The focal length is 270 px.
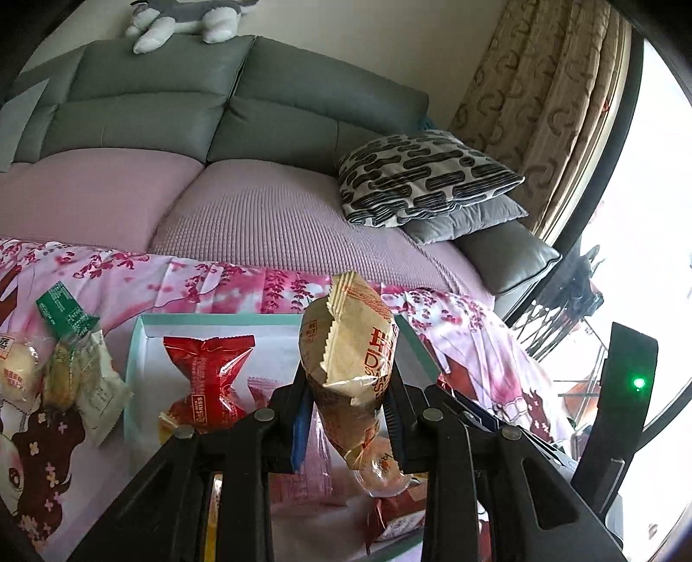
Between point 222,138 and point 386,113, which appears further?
point 386,113

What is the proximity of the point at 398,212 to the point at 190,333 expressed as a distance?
46.6 centimetres

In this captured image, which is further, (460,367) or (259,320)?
(460,367)

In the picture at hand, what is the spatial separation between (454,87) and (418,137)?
98.4 cm

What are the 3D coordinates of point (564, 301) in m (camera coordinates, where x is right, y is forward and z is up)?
(1.233, 1.121, -0.021)

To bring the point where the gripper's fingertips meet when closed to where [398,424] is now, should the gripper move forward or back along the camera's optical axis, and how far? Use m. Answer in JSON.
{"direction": "back", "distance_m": 0.050}

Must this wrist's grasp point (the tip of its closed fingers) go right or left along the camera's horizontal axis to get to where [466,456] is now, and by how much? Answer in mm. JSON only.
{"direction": "right", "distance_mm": 33}

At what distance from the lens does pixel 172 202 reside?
18.22 inches

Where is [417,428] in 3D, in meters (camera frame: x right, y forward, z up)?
(0.023, 0.075, -0.041)

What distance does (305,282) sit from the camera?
35.1 cm

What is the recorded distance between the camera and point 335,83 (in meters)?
0.735

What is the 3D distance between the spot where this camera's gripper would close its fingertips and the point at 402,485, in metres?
0.110

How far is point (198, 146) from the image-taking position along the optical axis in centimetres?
65.8

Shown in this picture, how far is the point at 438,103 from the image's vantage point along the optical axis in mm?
1108

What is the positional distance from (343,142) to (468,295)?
0.641 metres

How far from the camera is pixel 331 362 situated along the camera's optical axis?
0.283 feet

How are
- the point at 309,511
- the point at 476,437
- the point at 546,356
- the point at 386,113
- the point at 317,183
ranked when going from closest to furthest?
the point at 476,437 → the point at 309,511 → the point at 317,183 → the point at 386,113 → the point at 546,356

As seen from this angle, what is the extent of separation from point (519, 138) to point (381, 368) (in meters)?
1.251

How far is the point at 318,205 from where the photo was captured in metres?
0.534

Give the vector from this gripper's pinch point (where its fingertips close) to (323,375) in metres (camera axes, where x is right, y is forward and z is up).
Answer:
(-0.007, -0.046, 0.009)

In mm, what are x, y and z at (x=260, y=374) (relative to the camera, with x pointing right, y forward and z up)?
(-76, 223, -69)

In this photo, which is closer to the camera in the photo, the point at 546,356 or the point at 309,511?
the point at 309,511

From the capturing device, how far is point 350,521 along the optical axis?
0.489 feet

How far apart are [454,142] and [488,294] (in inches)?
16.22

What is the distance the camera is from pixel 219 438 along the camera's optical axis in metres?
0.070

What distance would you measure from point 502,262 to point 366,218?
15.51 inches

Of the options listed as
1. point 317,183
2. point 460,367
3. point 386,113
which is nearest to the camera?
point 460,367
